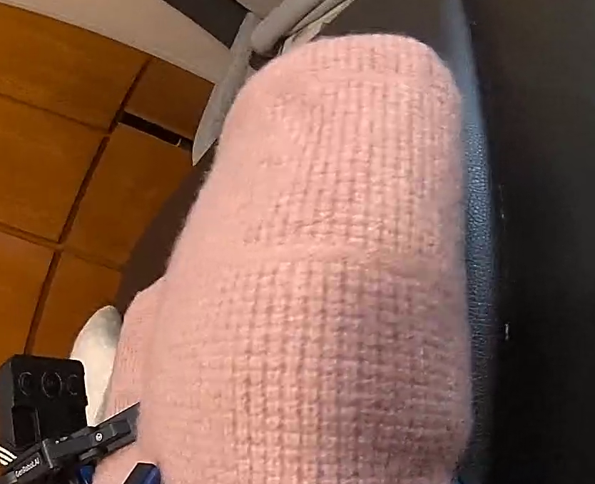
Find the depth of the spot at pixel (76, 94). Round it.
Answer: About 118 cm
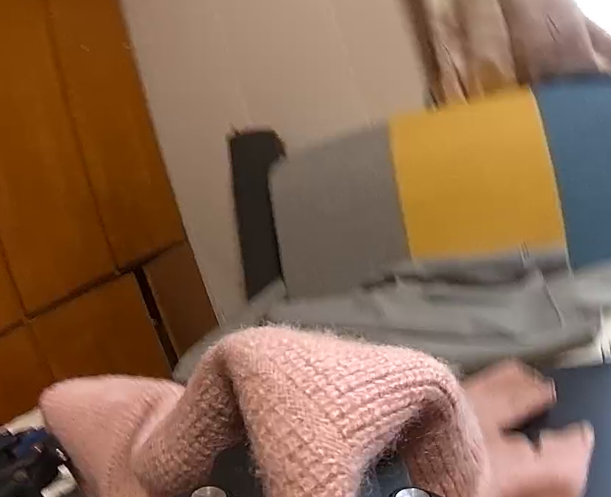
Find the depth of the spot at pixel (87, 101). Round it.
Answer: About 134 cm
